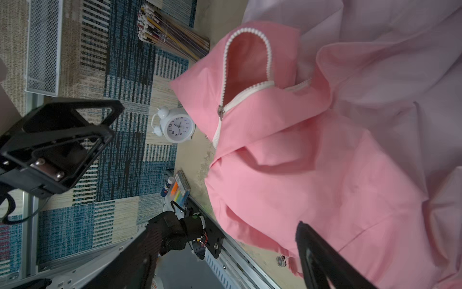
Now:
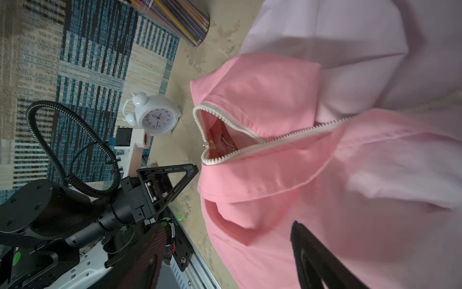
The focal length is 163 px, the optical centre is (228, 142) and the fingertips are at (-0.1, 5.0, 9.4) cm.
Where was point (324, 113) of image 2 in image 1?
[303, 71]
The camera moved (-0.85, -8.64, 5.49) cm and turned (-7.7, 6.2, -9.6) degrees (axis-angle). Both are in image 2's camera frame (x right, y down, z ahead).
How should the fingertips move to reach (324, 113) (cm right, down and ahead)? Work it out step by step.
Same point in image 1: (303, 71)
Lens distortion: small
With the camera's turn undone = (303, 71) rotated by (7.7, -6.2, 9.6) degrees = (299, 60)
Parallax in y = 60 - 113 = -53 px
Pixels from centre = 60 - 142 = -82 px
Depth = (focal length * move down - pixels from centre * move ahead) / parallax = (163 * (-8.64) - (-82) * 5.49) / (-53) = (-1408.32 - (-450.18)) / (-53) = -958.14 / (-53) = 18.1 cm
Right of the camera = (x - centre x) * depth / focal length = (324 - 228) * 18.1 / 163 = 10.7 cm
Down from the camera = (y - centre y) * depth / focal length = (113 - 142) * 18.1 / 163 = -3.2 cm
From the fingertips = (right, down, depth) - fingertips = (10.7, -3.2, 18.1) - (-0.1, 5.0, 9.4) = (10.8, -8.2, 8.7) cm
Between the fingers? no
